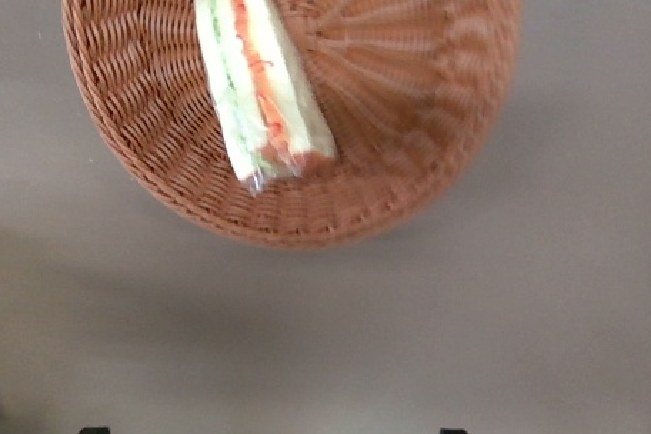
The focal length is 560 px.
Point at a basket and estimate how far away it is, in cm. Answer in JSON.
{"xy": [433, 82], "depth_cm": 40.1}
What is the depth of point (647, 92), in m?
0.400
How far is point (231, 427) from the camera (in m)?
0.580
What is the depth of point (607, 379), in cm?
51.2
